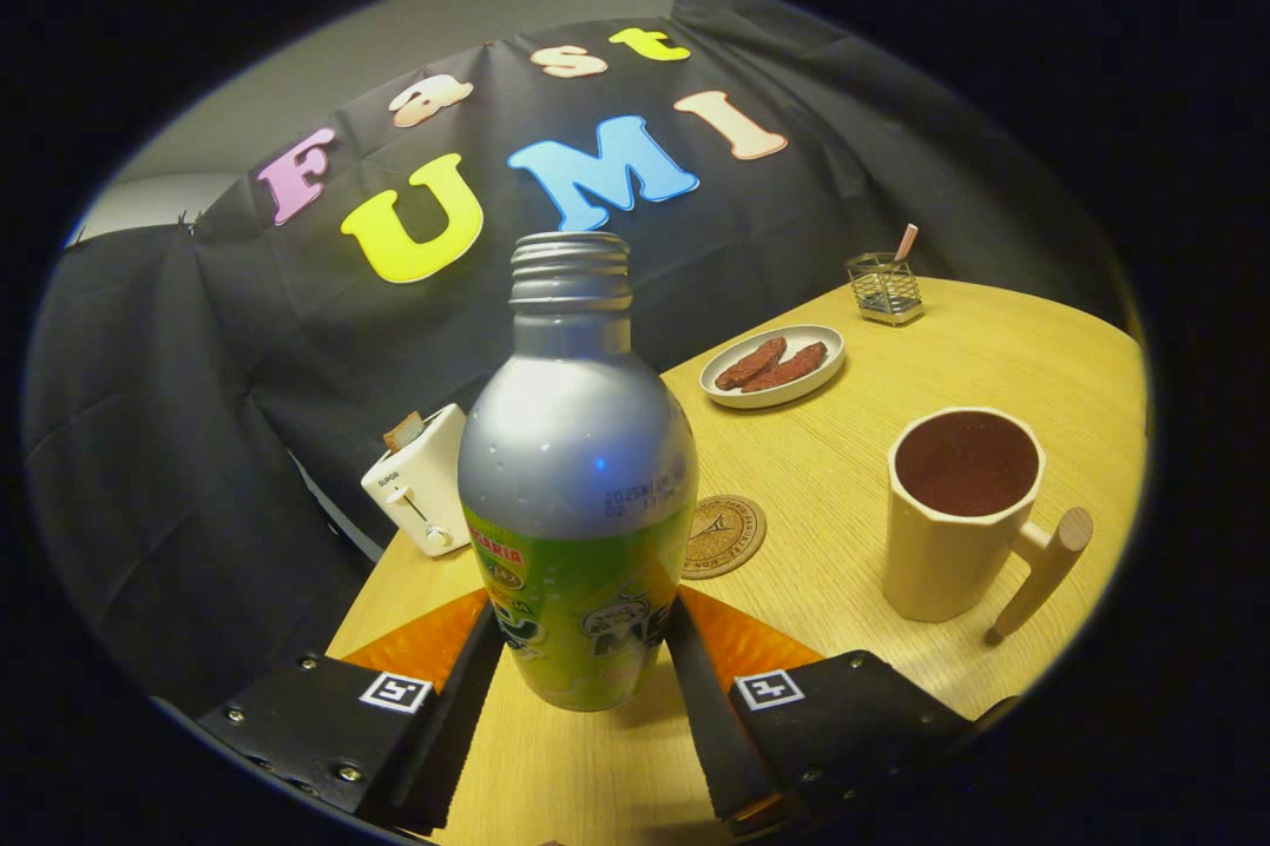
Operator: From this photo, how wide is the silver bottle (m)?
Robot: 0.058
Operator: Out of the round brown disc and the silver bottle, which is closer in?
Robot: silver bottle
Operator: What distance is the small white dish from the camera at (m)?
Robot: 0.506
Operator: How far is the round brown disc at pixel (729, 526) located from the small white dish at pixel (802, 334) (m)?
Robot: 0.399
